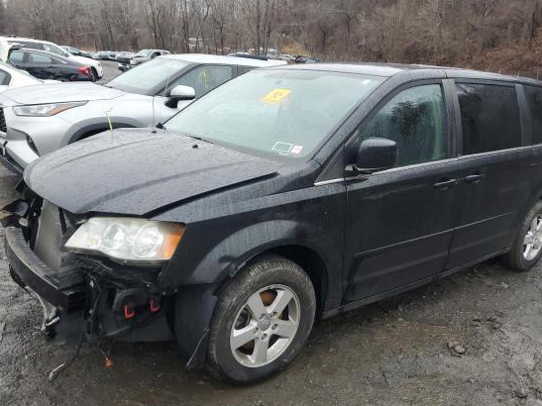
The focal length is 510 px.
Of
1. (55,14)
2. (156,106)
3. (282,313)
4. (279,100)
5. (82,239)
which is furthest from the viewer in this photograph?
(55,14)

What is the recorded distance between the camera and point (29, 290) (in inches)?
115

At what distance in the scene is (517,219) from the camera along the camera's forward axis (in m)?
4.30

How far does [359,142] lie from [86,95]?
414cm

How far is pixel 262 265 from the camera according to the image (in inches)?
105

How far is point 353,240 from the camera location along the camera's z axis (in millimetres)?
3023

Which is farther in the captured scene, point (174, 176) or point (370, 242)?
point (370, 242)

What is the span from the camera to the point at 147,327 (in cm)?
254

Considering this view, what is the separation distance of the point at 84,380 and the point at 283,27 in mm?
53433

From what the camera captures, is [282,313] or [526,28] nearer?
[282,313]

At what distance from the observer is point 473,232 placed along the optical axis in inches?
152

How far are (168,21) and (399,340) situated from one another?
5320cm

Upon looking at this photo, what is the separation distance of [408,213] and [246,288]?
1.29 m

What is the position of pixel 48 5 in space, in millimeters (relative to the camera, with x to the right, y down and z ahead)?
(-32763, -29066, 76516)

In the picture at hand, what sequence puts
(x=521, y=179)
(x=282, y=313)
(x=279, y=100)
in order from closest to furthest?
(x=282, y=313) → (x=279, y=100) → (x=521, y=179)

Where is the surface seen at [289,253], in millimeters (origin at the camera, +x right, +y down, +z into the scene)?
(109, 289, 2923)

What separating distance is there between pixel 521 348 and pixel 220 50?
34167mm

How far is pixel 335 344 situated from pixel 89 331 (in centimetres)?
160

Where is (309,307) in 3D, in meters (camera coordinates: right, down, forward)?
(0.23, 0.61, 2.94)

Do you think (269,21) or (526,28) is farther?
(526,28)

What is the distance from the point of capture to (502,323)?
3759 mm

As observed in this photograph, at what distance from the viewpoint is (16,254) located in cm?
279

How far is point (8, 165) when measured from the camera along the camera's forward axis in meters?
5.63
